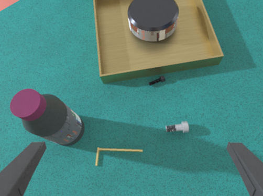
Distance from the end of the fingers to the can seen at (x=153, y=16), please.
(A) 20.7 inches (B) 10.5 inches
(B) 10.5 inches
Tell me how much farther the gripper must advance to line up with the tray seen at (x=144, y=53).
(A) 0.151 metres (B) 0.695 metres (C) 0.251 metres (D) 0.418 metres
(C) 0.251 metres
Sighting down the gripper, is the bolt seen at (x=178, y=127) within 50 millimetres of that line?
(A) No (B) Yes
(A) No
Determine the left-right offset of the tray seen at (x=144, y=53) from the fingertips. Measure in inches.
right: 0.6 inches
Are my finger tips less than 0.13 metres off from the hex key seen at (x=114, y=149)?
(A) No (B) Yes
(A) No
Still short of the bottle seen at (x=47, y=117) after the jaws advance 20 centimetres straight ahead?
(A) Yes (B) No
(B) No
